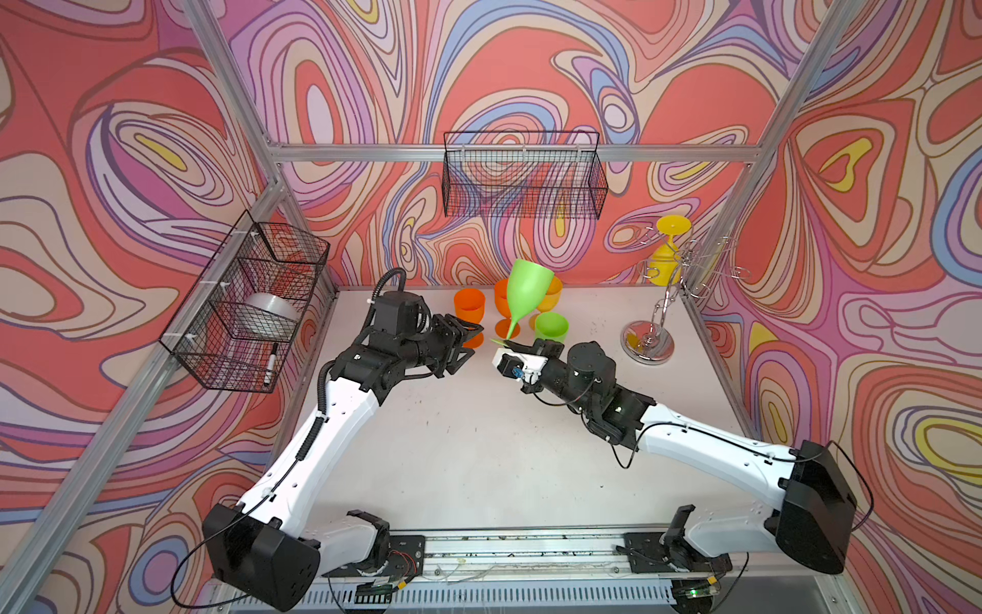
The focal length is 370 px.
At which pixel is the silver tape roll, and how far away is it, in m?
(262, 315), 0.710 m
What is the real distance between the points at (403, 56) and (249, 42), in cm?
30.7
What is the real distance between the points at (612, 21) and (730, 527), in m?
0.94
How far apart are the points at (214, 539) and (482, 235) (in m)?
0.93
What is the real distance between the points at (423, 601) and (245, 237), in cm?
81.1
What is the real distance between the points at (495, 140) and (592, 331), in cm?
59.2
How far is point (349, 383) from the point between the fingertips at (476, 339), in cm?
29.1
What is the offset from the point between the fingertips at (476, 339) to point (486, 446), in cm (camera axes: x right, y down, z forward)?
1.5, 26.3, 15.9
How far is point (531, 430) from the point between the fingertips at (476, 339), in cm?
32.4
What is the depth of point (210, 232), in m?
0.75
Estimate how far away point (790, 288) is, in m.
0.85
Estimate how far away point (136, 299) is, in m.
0.59
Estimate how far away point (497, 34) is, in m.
0.77
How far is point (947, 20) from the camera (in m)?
0.56
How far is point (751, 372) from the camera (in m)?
0.98
